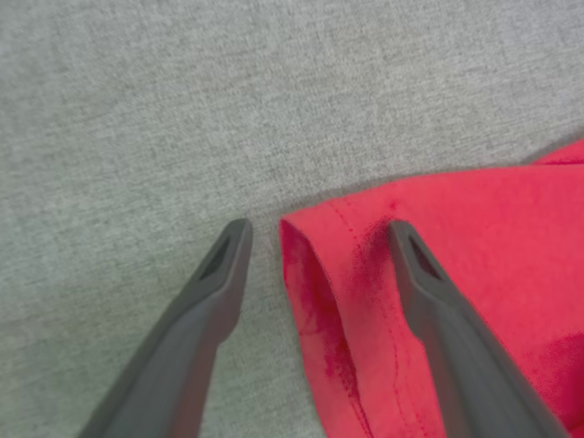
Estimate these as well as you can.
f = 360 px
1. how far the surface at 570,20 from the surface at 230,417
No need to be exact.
7 inches
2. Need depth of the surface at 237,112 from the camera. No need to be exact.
4 inches
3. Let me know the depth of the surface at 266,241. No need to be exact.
4 inches
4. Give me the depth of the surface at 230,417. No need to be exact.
5 inches
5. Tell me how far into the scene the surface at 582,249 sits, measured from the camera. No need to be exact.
5 inches
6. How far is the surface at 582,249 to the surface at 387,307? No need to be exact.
3 inches
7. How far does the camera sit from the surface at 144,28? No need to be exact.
4 inches
